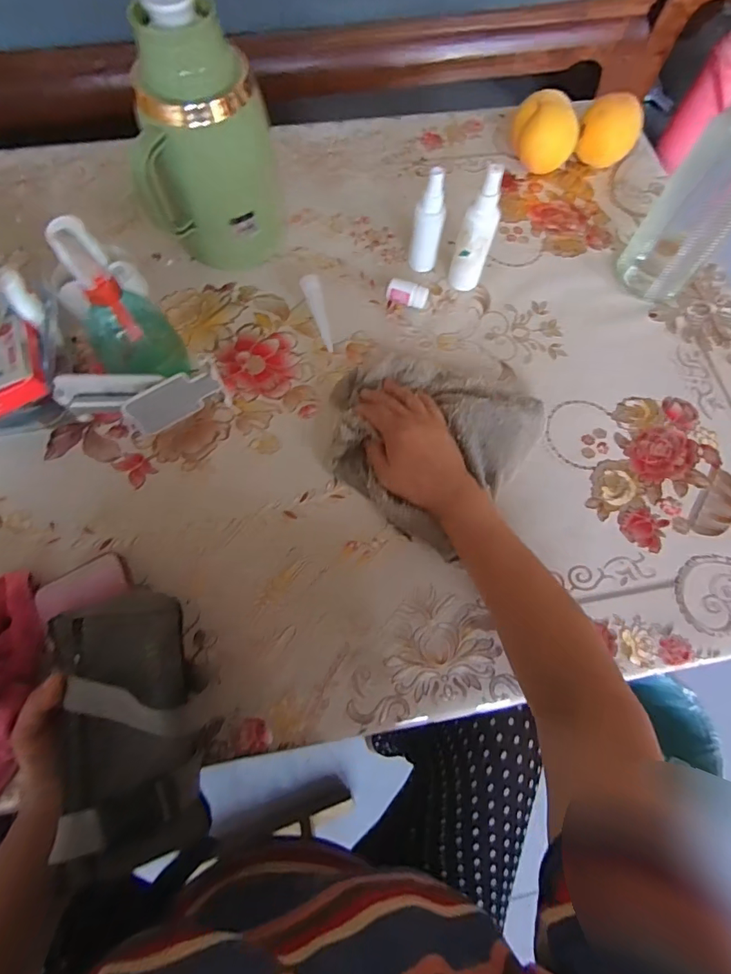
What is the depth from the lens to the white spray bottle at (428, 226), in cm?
53.0
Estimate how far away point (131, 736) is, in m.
0.314
